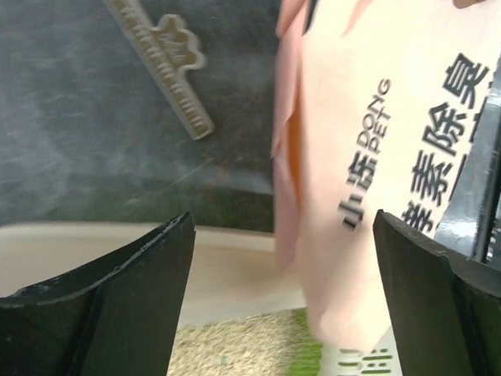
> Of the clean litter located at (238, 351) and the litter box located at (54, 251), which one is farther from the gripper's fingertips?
The clean litter.
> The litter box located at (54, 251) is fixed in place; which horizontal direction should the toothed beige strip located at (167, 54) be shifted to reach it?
Left.
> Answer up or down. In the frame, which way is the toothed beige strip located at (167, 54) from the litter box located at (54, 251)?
Up.
